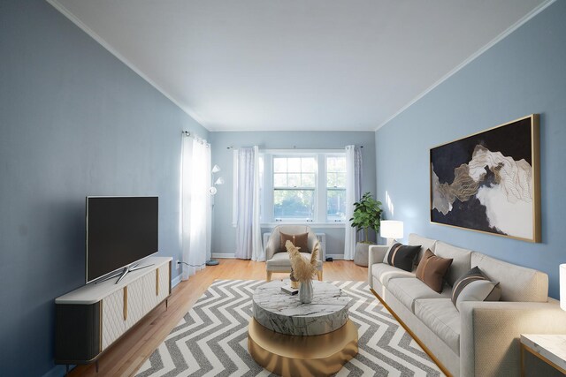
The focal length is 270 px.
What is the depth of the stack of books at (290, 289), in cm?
273.2
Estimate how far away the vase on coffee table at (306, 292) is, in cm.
250.2
